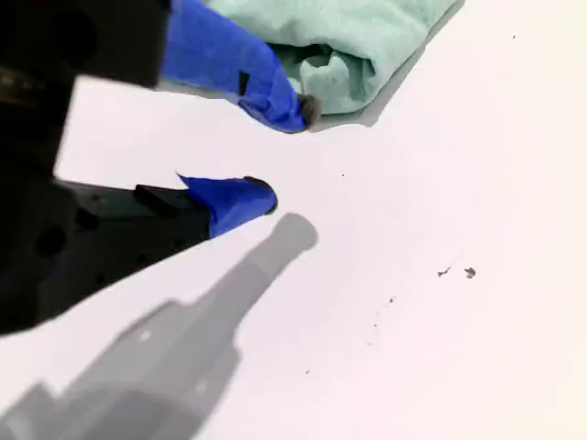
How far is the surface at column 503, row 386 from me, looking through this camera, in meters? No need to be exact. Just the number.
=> 0.10
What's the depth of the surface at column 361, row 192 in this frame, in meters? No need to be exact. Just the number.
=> 0.14
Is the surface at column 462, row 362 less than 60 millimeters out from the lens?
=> No
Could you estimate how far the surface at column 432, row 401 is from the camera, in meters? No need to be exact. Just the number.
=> 0.10
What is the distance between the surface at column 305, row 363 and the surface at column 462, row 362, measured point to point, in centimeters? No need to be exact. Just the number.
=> 4
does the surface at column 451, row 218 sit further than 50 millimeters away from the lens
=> Yes
